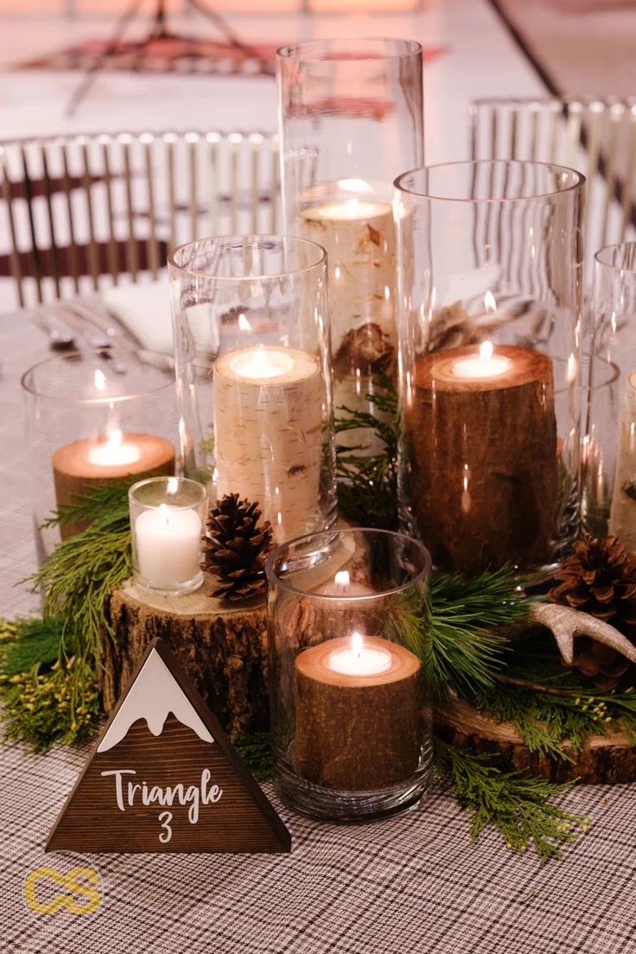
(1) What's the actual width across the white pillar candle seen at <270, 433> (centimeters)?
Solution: 7.0
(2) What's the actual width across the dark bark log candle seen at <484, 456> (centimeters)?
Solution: 9.6
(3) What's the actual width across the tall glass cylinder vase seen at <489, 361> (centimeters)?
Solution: 11.5
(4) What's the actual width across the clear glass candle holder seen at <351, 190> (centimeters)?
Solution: 10.2
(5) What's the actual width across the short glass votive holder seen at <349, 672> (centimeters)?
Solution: 8.9
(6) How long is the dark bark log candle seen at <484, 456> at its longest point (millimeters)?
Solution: 143
